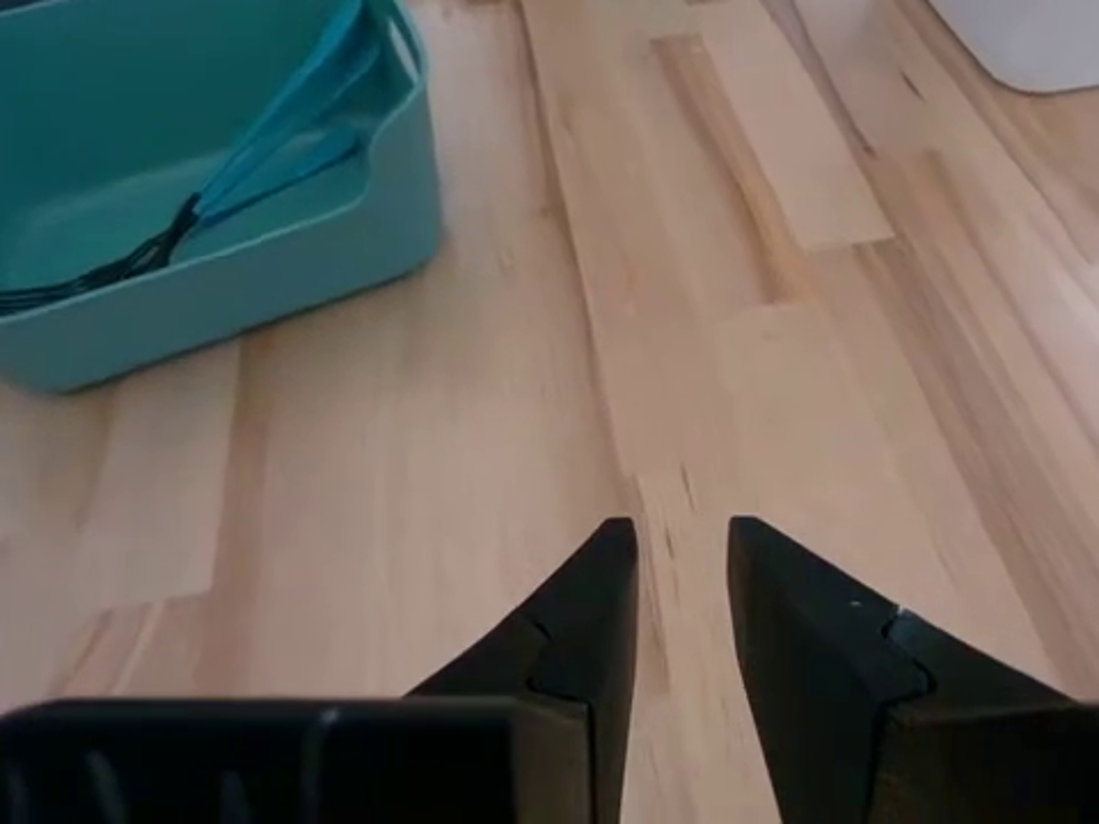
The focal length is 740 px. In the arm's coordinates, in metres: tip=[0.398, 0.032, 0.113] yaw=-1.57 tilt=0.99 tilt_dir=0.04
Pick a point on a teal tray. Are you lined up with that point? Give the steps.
Teal tray: pixel (81, 101)
Going straight down, the gripper lands at: (681, 738)
Offset right in the picture: about -0.246 m
Offset up in the picture: about 0.244 m
Picture right, in the arm's axes = (cos(yaw), sin(yaw)) = (cos(-1.57), sin(-1.57)) = (0.001, -1.000)
Picture up, in the arm's axes = (-sin(yaw), cos(yaw)) = (1.000, 0.001)
Move = offset right * picture right + offset up * picture up = -0.246 * (0.001, -1.000) + 0.244 * (1.000, 0.001) = (0.244, 0.246) m
Target = tip + move = (0.398, 0.032) + (0.244, 0.246) = (0.642, 0.278) m
Length of the move = sqrt(0.244^2 + 0.246^2) = 0.346 m
Lined up (within 0.02 m)? 0.346 >= 0.02, so no
